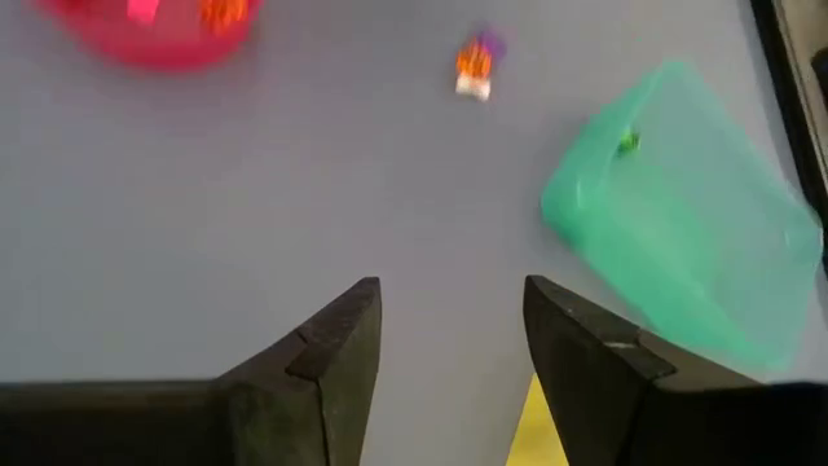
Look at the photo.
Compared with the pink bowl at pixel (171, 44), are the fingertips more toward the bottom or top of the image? bottom
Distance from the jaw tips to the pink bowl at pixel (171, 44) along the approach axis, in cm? 13
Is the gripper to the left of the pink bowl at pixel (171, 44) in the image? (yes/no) no
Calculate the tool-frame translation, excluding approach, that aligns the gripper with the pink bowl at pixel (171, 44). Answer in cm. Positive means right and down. [-13, -7]
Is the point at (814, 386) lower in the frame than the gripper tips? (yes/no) yes
